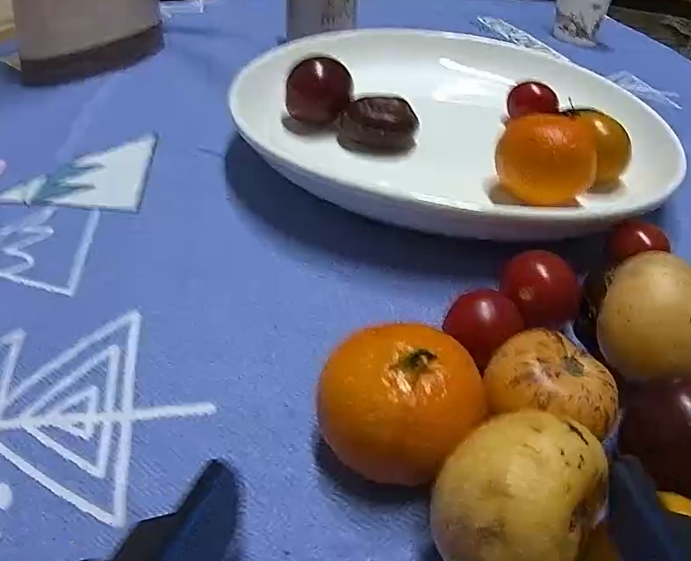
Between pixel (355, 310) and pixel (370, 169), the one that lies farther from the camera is pixel (370, 169).
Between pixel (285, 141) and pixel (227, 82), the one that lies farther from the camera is pixel (227, 82).
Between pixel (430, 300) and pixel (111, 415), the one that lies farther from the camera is pixel (430, 300).
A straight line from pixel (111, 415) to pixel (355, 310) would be 9.5 centimeters long.
